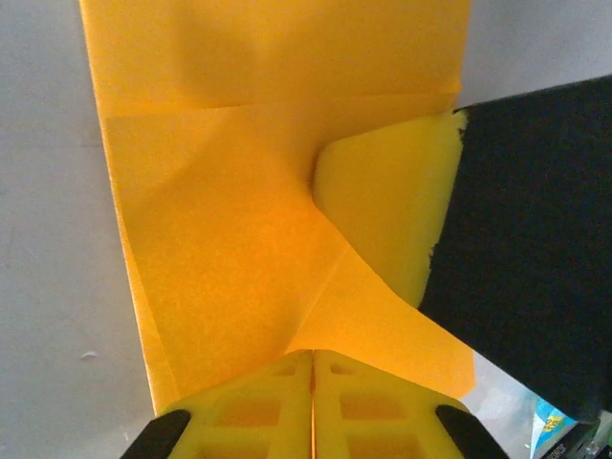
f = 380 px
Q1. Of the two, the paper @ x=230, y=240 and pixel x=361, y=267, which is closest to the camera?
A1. the paper @ x=230, y=240

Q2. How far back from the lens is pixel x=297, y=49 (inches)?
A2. 3 in

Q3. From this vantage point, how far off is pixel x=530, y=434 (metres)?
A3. 0.28 m

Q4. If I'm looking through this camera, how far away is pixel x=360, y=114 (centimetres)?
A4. 10 cm

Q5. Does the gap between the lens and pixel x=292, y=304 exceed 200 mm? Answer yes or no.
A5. no

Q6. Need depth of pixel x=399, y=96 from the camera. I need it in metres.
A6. 0.10 m

